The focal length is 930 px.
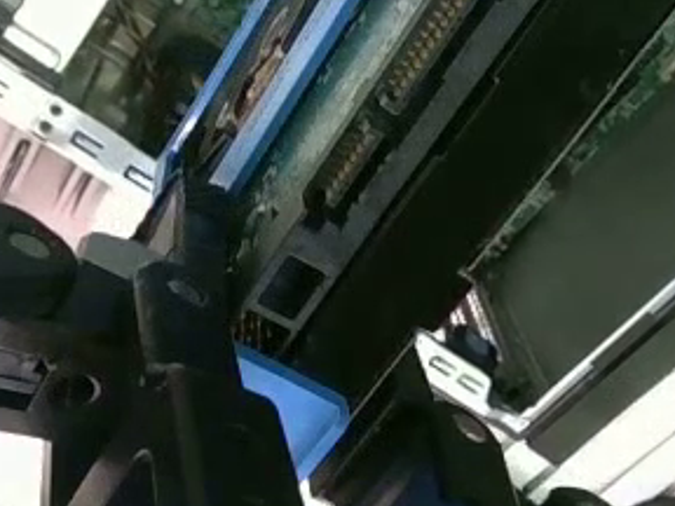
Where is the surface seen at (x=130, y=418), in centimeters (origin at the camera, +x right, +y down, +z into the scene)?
(-2.3, 1.8, 9.8)

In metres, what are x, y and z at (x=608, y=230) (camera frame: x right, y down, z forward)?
(0.125, -0.009, 0.454)

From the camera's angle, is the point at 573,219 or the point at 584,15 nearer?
the point at 584,15

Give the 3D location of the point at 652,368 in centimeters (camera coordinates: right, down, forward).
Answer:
(12.3, 4.7, 38.2)

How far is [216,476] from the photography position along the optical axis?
8.3cm

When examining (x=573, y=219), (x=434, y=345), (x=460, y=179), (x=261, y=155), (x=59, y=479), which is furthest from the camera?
(x=573, y=219)

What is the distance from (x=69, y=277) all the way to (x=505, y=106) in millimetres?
60

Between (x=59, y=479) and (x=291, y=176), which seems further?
(x=291, y=176)

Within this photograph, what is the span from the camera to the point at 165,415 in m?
0.09

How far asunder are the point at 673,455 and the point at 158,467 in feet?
2.03

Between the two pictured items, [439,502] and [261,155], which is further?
[261,155]

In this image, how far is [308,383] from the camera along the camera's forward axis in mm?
129

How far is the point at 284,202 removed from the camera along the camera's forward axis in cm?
13.9

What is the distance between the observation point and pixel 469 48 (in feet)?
0.40

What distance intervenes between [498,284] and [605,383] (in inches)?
5.53

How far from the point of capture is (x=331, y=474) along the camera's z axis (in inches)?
5.35

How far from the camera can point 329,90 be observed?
0.472ft

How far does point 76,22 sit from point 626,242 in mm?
255

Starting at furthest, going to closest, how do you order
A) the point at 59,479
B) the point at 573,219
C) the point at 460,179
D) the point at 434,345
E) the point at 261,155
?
the point at 573,219 → the point at 434,345 → the point at 261,155 → the point at 460,179 → the point at 59,479

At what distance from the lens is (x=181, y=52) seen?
0.40 m

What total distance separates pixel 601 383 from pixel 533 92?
0.938ft

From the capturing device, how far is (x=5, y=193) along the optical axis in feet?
1.59

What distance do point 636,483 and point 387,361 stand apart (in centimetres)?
57.2
